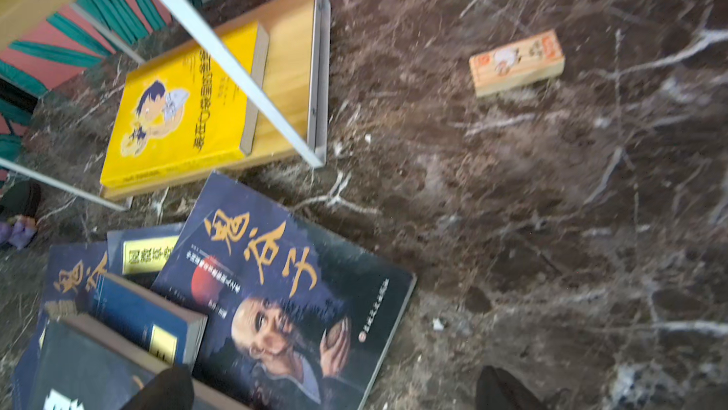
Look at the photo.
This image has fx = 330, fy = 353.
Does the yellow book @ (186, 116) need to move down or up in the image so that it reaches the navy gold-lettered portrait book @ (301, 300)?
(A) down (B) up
(A) down
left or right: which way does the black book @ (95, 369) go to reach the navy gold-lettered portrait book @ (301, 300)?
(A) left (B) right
(B) right
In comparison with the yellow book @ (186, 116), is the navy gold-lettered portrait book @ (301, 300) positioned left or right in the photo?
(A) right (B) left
(A) right
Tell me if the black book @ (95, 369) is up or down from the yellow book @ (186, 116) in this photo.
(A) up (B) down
(B) down
